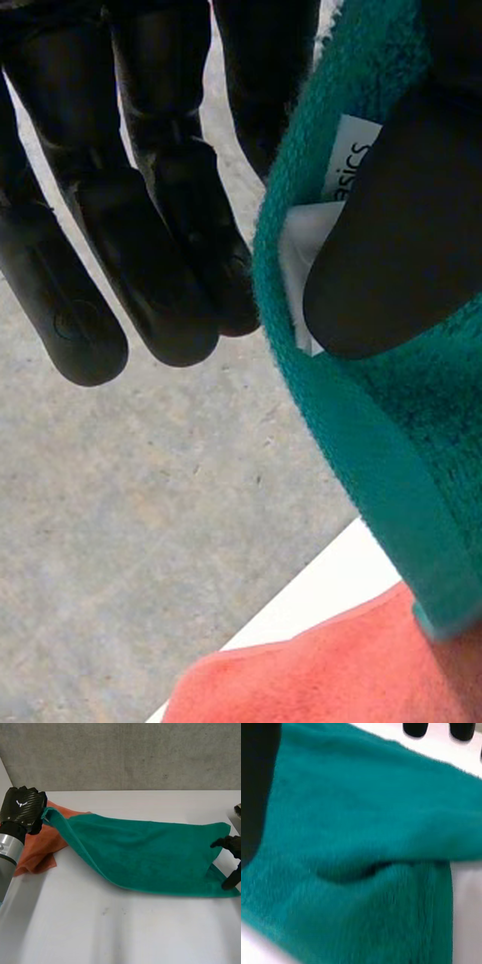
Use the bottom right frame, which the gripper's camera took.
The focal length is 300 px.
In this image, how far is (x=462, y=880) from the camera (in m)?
0.234

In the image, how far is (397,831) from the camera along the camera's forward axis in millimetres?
262

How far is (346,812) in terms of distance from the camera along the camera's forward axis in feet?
0.959

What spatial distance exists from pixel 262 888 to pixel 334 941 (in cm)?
6.4

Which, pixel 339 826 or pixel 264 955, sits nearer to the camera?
pixel 264 955

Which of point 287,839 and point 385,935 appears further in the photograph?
point 287,839

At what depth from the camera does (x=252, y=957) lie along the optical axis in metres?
0.174

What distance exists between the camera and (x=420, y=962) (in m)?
0.170

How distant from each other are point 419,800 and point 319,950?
196mm

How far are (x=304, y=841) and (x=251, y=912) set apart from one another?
0.072 metres

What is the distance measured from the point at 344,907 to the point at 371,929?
22mm

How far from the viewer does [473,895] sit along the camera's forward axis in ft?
0.727

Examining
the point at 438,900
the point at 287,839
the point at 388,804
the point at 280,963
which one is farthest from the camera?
the point at 388,804

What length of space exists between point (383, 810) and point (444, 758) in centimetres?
21.6

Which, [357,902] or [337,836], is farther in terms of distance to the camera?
[337,836]

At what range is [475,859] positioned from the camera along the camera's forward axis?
0.844 ft

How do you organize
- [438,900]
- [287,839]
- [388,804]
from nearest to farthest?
[438,900]
[287,839]
[388,804]

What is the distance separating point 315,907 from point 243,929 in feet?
0.136

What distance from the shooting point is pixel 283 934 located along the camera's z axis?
0.185m

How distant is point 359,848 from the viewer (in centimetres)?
23.9

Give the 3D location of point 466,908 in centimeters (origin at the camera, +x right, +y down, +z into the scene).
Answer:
(7.6, 4.7, 21.0)

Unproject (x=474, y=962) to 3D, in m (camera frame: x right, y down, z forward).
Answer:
(0.069, 0.072, 0.176)

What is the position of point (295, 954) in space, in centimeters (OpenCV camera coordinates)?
(-3.7, 6.2, 17.7)
